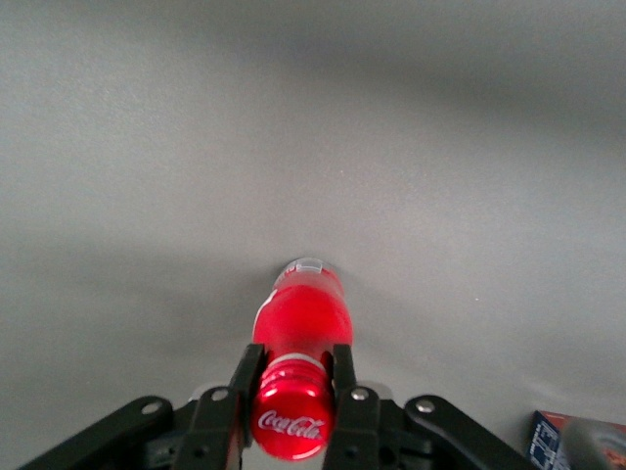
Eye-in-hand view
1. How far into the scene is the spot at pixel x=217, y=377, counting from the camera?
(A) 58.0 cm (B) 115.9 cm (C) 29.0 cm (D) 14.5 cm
C
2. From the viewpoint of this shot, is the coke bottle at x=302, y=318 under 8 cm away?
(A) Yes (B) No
B
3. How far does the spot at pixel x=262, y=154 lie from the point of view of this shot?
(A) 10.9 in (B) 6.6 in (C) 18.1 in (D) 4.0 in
A
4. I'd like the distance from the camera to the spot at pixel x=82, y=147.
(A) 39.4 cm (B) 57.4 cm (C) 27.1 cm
C
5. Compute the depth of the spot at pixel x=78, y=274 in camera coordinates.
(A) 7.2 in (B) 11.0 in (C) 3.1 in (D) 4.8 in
B
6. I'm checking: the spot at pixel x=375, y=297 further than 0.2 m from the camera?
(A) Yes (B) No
A
